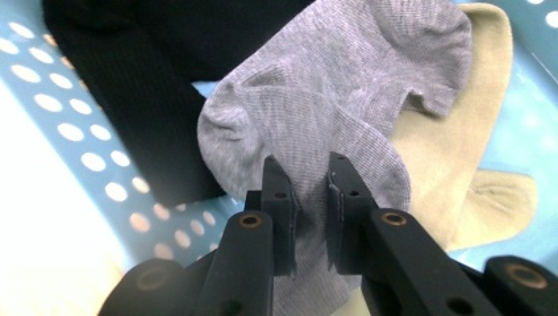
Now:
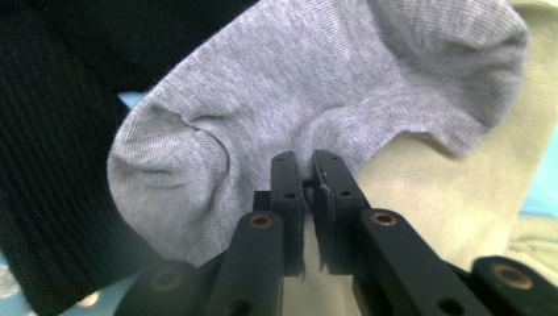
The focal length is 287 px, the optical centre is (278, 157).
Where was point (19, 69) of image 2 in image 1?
[135, 66]
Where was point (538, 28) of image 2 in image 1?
[486, 25]
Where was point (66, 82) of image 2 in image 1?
[161, 74]
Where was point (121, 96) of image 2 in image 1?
[194, 84]
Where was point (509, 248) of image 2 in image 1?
[475, 192]
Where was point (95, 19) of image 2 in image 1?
[178, 31]
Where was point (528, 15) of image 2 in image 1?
[479, 20]
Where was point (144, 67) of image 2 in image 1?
[209, 64]
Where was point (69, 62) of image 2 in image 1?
[162, 61]
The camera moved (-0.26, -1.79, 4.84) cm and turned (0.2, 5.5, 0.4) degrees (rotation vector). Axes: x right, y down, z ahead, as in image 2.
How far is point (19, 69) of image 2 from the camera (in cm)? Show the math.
In image 1: (135, 66)
Lens distortion: small
Without the rotation = (135, 66) rotated by (-0.2, -5.5, -0.4) degrees = (98, 63)
Disparity in x = 98 − 19 = 79 px
Pixels from centre = 98 − 278 = -180 px
Depth = (focal length × move right − pixels from centre × move ahead) / disparity = (287 × (-0.26) − (-180) × 4.84) / 79 = (-74.62 − (-871.2)) / 79 = 796.58 / 79 = 10.1 cm
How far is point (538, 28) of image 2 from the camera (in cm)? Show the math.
In image 1: (486, 25)
Lens distortion: small
Without the rotation = (486, 25) rotated by (-0.2, -5.5, -0.4) degrees = (445, 33)
Disparity in x = 445 − 538 = -93 px
Pixels from centre = 445 − 278 = 167 px
Depth = (focal length × move right − pixels from centre × move ahead) / disparity = (287 × (-0.26) − 167 × 4.84) / (-93) = (-74.62 − 808.28) / (-93) = -882.9 / (-93) = 9.5 cm
